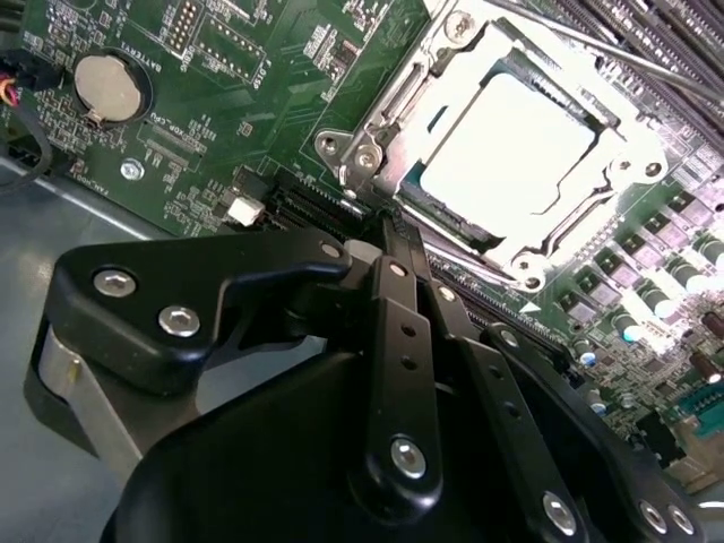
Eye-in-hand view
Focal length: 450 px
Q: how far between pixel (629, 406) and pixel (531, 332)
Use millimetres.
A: 69 mm
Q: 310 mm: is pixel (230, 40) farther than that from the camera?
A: no
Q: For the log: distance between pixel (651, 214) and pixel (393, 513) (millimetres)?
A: 151 mm
